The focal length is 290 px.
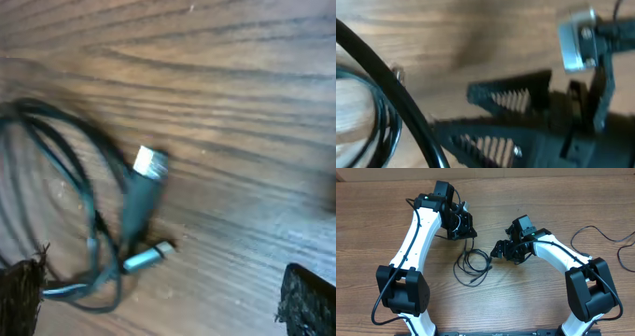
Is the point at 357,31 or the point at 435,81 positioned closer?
the point at 357,31

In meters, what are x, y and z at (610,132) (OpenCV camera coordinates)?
(0.084, 0.033, 0.204)

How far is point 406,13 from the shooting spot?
235 mm

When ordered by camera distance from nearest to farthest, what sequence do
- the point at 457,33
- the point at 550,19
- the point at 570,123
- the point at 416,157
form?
1. the point at 570,123
2. the point at 457,33
3. the point at 416,157
4. the point at 550,19

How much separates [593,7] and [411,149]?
0.317 meters

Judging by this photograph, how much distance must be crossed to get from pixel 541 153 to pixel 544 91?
9.7cm

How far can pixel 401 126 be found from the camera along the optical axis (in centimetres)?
27.4

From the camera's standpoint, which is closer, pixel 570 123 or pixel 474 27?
pixel 570 123

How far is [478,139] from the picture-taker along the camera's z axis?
219 mm

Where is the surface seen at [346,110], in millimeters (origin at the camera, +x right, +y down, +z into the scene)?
(-117, 22, 231)

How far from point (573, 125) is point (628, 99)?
0.534 meters

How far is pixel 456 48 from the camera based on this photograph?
286 mm

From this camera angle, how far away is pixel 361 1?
8.18 inches

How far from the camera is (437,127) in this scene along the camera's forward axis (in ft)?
0.687

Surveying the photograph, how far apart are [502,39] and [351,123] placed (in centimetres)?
18.0

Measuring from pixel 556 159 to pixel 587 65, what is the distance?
0.063 m

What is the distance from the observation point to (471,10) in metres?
0.280

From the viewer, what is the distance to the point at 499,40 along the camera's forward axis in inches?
12.67

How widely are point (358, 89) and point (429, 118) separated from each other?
87 mm

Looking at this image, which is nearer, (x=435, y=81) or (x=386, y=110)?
(x=386, y=110)

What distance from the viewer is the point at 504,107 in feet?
0.903

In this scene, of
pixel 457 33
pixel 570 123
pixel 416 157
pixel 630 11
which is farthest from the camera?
pixel 630 11

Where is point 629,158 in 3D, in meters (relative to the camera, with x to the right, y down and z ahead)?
(0.095, 0.050, 0.200)
